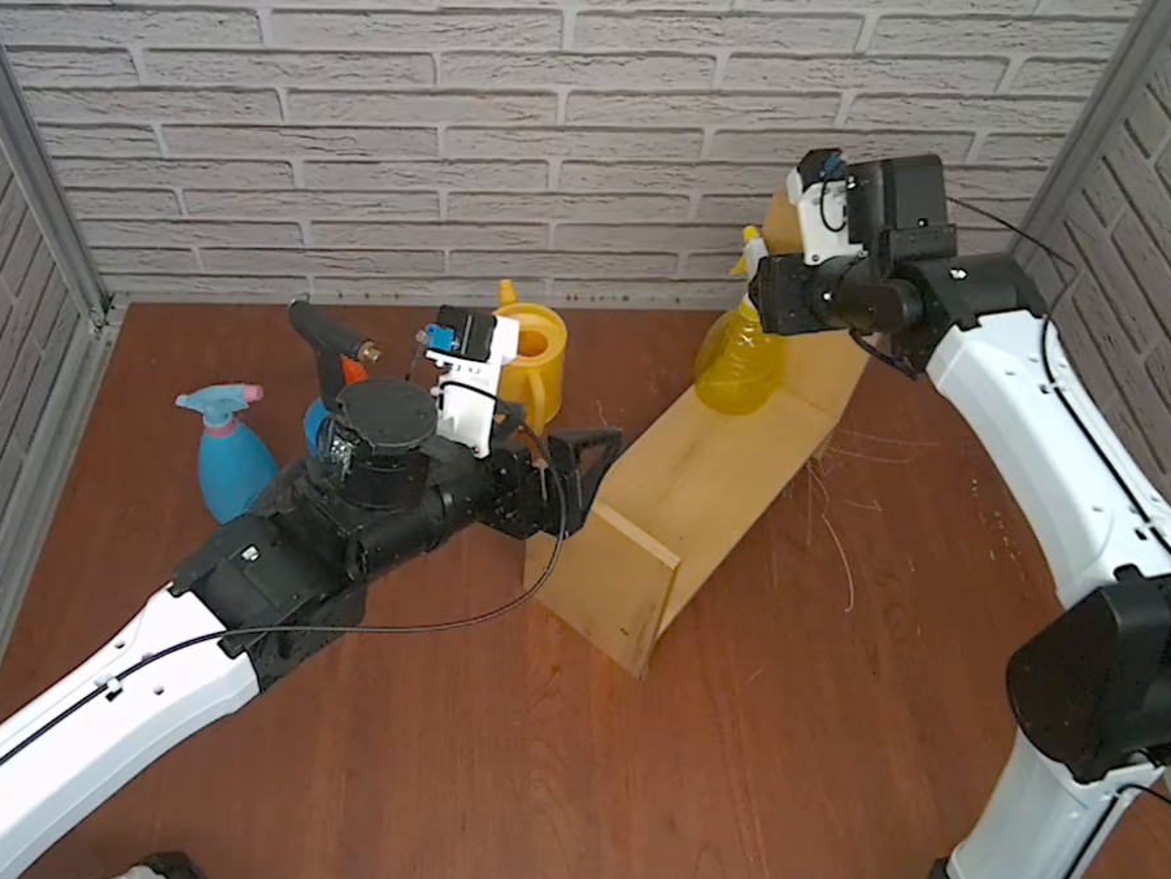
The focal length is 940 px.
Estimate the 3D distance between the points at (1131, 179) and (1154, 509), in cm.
67.4
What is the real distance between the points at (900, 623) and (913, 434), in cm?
25.7
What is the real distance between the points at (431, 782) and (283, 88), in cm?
73.1
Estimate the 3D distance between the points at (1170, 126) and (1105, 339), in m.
0.229
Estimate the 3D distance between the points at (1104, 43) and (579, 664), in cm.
84.2
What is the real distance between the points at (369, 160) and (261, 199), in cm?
14.7
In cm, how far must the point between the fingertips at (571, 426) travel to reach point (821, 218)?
26.2
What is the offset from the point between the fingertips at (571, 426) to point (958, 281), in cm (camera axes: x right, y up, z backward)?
23.9, 9.5, 8.4
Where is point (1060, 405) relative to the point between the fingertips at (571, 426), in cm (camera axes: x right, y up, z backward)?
26.9, 1.6, 14.1
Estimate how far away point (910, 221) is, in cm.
64.6
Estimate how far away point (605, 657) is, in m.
0.927
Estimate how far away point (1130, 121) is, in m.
1.010
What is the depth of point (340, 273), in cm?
123.4
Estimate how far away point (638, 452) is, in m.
1.004
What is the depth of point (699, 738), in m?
0.881
